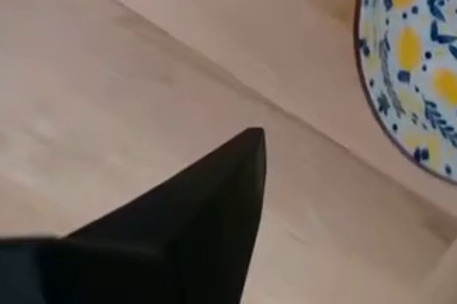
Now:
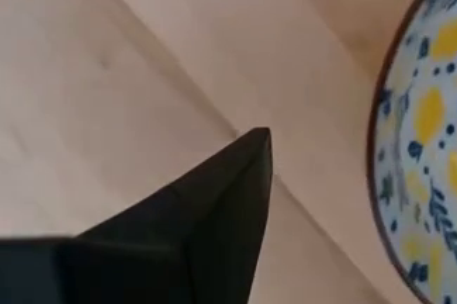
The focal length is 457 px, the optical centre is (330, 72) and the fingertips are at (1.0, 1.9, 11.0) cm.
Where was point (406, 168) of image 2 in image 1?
[398, 90]
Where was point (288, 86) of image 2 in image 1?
[295, 56]
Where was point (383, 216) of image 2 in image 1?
[384, 121]
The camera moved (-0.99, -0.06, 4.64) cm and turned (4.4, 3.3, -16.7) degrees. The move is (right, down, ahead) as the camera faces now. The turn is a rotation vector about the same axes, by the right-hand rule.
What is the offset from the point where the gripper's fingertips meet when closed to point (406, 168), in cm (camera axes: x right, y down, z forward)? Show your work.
Match in image 1: (398, 90)
Lens distortion: small
Corrected for the turn = (398, 90) rotated by (-4.4, -3.3, 16.7) degrees = (359, 140)
Shift in x = 359 − 406 = -47 px
Pixels from centre = 359 − 330 = 29 px
Depth = (focal length × move right − pixels from centre × move ahead) / shift = (457 × (-0.99) − 29 × 4.64) / (-47) = (-452.43 − 134.56) / (-47) = -586.99 / (-47) = 12.5 cm
Right of the camera = (x − centre x) × depth / focal length = (406 − 330) × 12.5 / 457 = 2.1 cm
Down from the camera = (y − centre y) × depth / focal length = (168 − 72) × 12.5 / 457 = 2.6 cm
From the fingertips = (right, down, depth) − fingertips = (2.1, 2.6, 12.5) − (1.0, 1.9, 11.0) = (1.1, 0.7, 1.5) cm
Would closing now pinch that exact spot? maybe
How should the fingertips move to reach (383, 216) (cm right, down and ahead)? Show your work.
Match in image 1: (384, 121)
Lens distortion: small
Corrected for the turn = (384, 121) rotated by (-4.4, -3.3, 16.7) degrees = (337, 166)
Shift in y = 166 − 216 = -50 px
Pixels from centre = 166 − 72 = 94 px
Depth = (focal length × move down − pixels from centre × move ahead) / shift = (457 × (-0.06) − 94 × 4.64) / (-50) = (-27.42 − 436.16) / (-50) = -463.58 / (-50) = 9.3 cm
Right of the camera = (x − centre x) × depth / focal length = (383 − 330) × 9.3 / 457 = 1.1 cm
Down from the camera = (y − centre y) × depth / focal length = (216 − 72) × 9.3 / 457 = 2.9 cm
From the fingertips = (right, down, depth) − fingertips = (1.1, 2.9, 9.3) − (1.0, 1.9, 11.0) = (0.1, 1.0, -1.7) cm
Would closing now pinch that exact spot? yes
